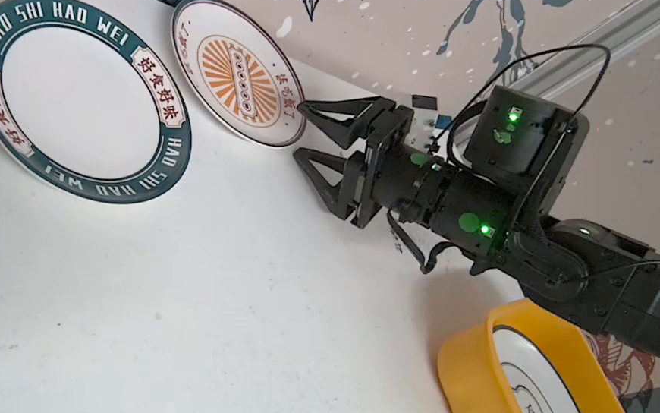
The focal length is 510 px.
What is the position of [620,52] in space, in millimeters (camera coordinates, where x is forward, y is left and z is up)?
(870, -400, 212)

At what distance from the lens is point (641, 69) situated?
33.54 inches

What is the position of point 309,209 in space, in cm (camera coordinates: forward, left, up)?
(53.8, 2.6, -0.2)

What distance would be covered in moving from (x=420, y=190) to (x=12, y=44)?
0.35m

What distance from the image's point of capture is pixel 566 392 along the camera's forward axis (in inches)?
26.17

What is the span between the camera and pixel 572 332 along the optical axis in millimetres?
706

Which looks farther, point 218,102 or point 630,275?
point 218,102

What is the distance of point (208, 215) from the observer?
0.42 metres

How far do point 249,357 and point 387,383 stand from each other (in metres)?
0.16

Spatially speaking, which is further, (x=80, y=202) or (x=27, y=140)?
(x=80, y=202)

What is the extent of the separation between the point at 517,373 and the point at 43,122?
1.790ft

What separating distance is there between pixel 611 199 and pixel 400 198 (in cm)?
49.7

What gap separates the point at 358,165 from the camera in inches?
18.96

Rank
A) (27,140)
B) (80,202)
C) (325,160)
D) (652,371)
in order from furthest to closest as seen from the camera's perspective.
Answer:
(652,371) → (325,160) → (80,202) → (27,140)

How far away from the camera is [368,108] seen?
0.49 m

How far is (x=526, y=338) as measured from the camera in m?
0.66

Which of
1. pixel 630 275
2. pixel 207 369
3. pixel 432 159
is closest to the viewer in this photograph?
pixel 207 369

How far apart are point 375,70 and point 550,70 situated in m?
0.30

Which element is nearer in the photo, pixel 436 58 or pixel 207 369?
pixel 207 369

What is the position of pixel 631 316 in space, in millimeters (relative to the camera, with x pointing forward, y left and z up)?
(401, -188, -67)

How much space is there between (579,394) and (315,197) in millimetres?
393

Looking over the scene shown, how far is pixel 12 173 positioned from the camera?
0.30m

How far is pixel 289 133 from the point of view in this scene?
0.55 m
